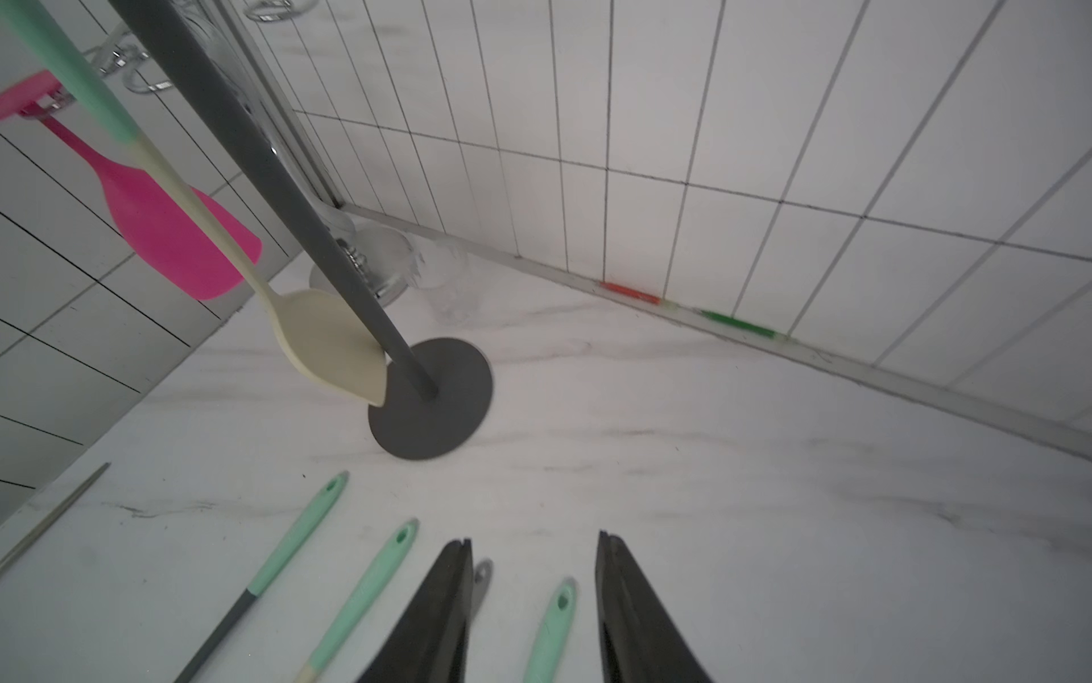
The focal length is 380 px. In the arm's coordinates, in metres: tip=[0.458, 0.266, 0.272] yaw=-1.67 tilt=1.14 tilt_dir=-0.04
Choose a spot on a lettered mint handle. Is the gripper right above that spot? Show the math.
Lettered mint handle: at (324, 499)
Spot straight below the gripper: (571, 633)
Offset right in the picture ≈ -0.232 m
Offset up in the picture ≈ 0.098 m
Picture right, in the arm's axes = (cos(yaw), sin(yaw)) = (cos(-1.67), sin(-1.67)) = (-0.099, -0.995)
Picture up, in the arm's axes = (-sin(yaw), cos(yaw)) = (0.995, -0.099)
Move = offset right · picture right + offset up · picture up = -0.232 · (-0.099, -0.995) + 0.098 · (0.995, -0.099) = (0.120, 0.221) m
New position = tip + move = (0.458, 0.266) + (0.120, 0.221) = (0.578, 0.487) m
Distance to move = √(0.120² + 0.221²) = 0.251 m
Lined up (within 0.02 m)? 0.251 ≥ 0.02, so no
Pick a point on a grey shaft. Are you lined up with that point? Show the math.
Grey shaft: at (222, 110)
Spot straight below the gripper: (571, 633)
Offset right in the picture ≈ -0.147 m
Offset up in the picture ≈ 0.176 m
Picture right, in the arm's axes = (cos(yaw), sin(yaw)) = (cos(-1.67), sin(-1.67)) = (-0.099, -0.995)
Picture up, in the arm's axes = (-sin(yaw), cos(yaw)) = (0.995, -0.099)
Move = offset right · picture right + offset up · picture up = -0.147 · (-0.099, -0.995) + 0.176 · (0.995, -0.099) = (0.190, 0.129) m
New position = tip + move = (0.458, 0.266) + (0.190, 0.129) = (0.648, 0.395) m
Distance to move = √(0.190² + 0.129²) = 0.230 m
Lined up (within 0.02 m)? 0.230 ≥ 0.02, so no
